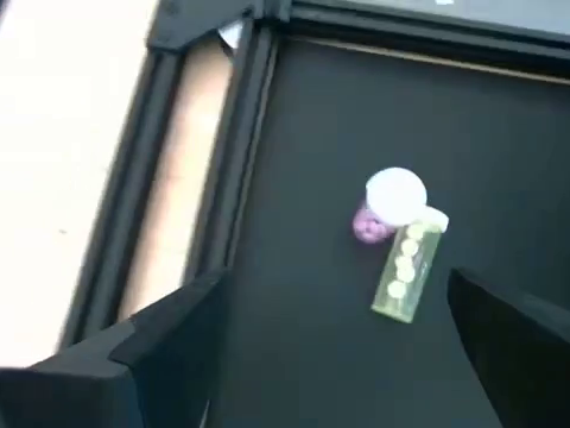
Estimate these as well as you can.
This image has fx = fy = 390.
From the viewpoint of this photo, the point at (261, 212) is 23.1cm away.
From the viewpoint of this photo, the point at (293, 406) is 20.5cm away.
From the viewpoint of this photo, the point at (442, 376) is 20.9cm away.
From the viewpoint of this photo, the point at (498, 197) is 23.5cm away.
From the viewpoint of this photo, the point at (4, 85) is 24.7cm away.
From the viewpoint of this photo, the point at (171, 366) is 7.1cm away.
